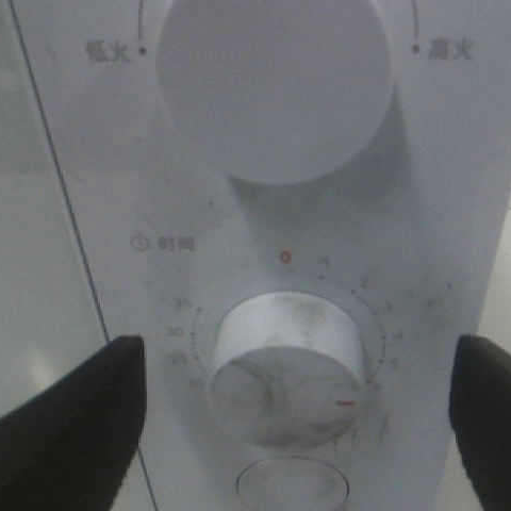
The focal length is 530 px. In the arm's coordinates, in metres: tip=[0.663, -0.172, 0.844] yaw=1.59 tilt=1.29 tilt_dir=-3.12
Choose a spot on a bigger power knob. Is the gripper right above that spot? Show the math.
Bigger power knob: pixel (275, 84)
Spot straight below the gripper: (300, 372)
Gap right in the image ≈ -0.005 m
Gap up in the image ≈ 0.002 m
Image right, in the arm's axes = (cos(yaw), sin(yaw)) = (cos(1.59), sin(1.59)) = (-0.019, 1.000)
Image up, in the arm's axes = (-sin(yaw), cos(yaw)) = (-1.000, -0.019)
Move = gap right × image right + gap up × image up = -0.005 × (-0.019, 1.000) + 0.002 × (-1.000, -0.019) = (-0.002, -0.005) m
Target = tip + move = (0.663, -0.172) + (-0.002, -0.005) = (0.661, -0.177) m
Distance to move = √((-0.002)² + (-0.005)²) = 0.005 m
Lined up (within 0.02 m)? 0.005 < 0.02, so yes
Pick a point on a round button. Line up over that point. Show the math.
Round button: pixel (293, 485)
Spot straight below the gripper: (300, 372)
Gap right in the image ≈ -0.001 m
Gap up in the image ≈ 0.010 m (measured parallel to the ground, though from here the point appears below the landing spot)
Image right, in the arm's axes = (cos(yaw), sin(yaw)) = (cos(1.59), sin(1.59)) = (-0.019, 1.000)
Image up, in the arm's axes = (-sin(yaw), cos(yaw)) = (-1.000, -0.019)
Move = gap right × image right + gap up × image up = -0.001 × (-0.019, 1.000) + 0.010 × (-1.000, -0.019) = (-0.010, -0.001) m
Target = tip + move = (0.663, -0.172) + (-0.010, -0.001) = (0.653, -0.173) m
Distance to move = √((-0.010)² + (-0.001)²) = 0.010 m
Lined up to begin with (within 0.02 m)? 0.010 < 0.02, so yes
